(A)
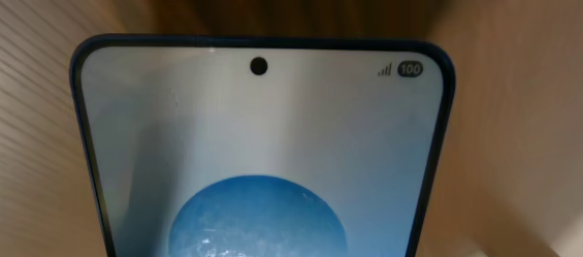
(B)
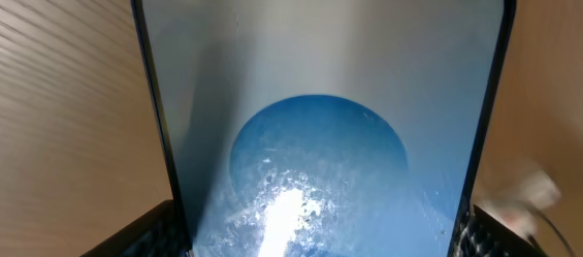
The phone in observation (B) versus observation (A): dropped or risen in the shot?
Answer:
risen
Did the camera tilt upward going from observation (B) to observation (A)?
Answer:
yes
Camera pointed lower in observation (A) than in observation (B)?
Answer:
no
